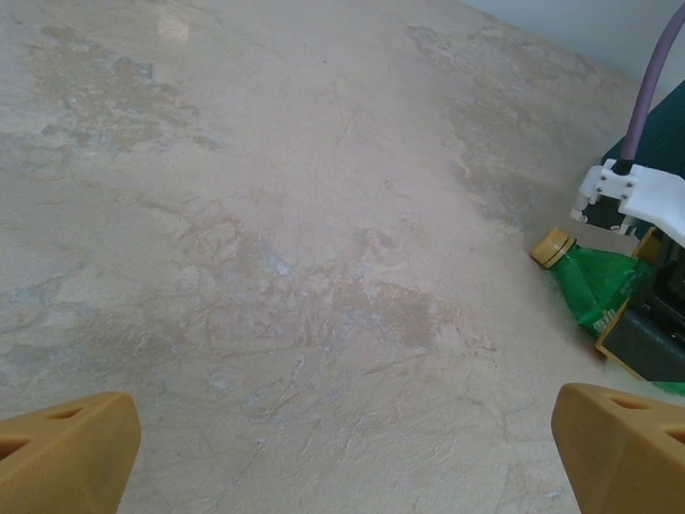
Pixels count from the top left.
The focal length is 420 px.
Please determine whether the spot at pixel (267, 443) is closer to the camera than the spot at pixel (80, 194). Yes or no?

Yes

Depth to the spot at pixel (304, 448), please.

20.3cm

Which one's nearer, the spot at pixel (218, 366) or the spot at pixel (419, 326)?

The spot at pixel (218, 366)

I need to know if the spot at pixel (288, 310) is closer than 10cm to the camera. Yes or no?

No

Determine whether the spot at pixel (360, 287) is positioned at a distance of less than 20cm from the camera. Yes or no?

No

